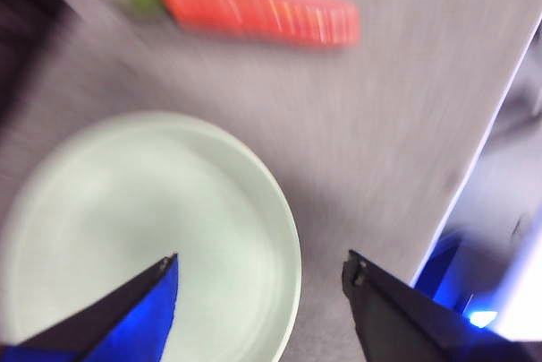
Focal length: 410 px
How much must you move, and which ways, to put your fingers on the carrot at (x=256, y=8) in millimetres? A rough figure will do. Just the number. Count left and down and forward as positive.
(4, -86, 193)

Estimate the left/right move needed to align the gripper with the plate at (x=139, y=237). (Unit: millimetres) A rough figure will do. Just the number. Count left as positive.
87

Does the TCP fall short of the plate at (x=139, y=237) after 260 millimetres along its heading?
Nope.

